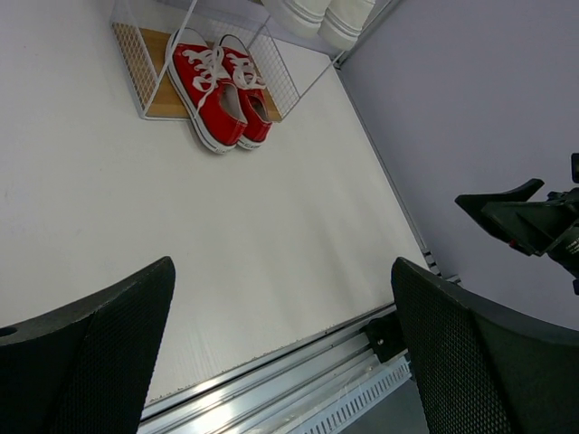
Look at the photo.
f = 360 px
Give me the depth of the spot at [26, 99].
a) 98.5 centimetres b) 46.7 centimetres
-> b
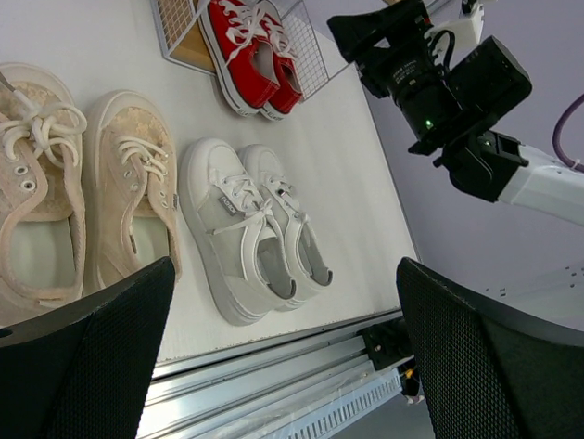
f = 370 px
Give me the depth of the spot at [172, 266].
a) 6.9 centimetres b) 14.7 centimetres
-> b
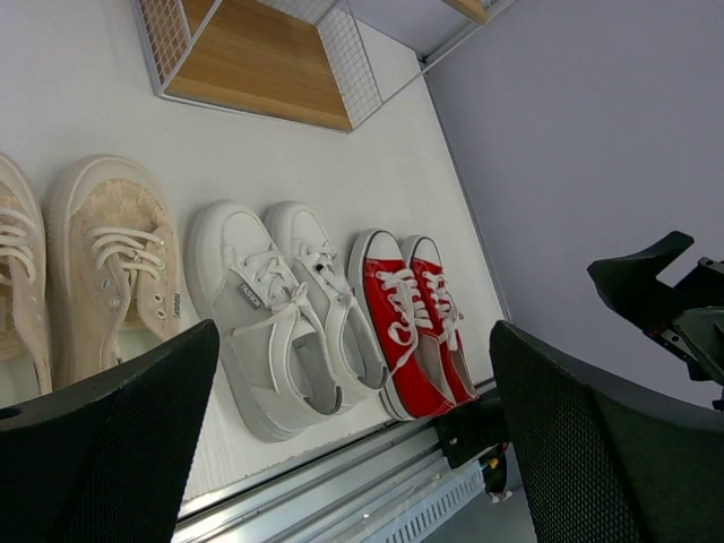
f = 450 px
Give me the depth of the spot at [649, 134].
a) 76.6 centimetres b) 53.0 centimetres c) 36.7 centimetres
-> a
